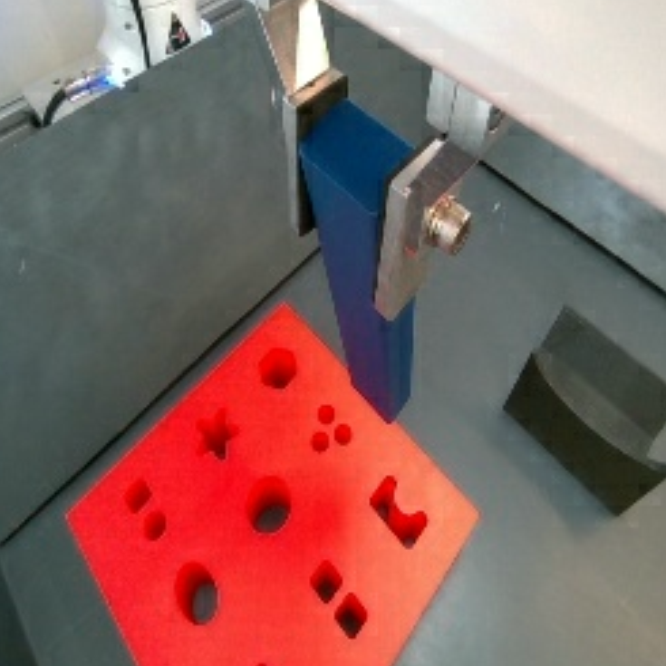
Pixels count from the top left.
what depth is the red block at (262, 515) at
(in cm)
Around 36.3 centimetres.
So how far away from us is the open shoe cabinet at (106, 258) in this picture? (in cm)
Not in view.
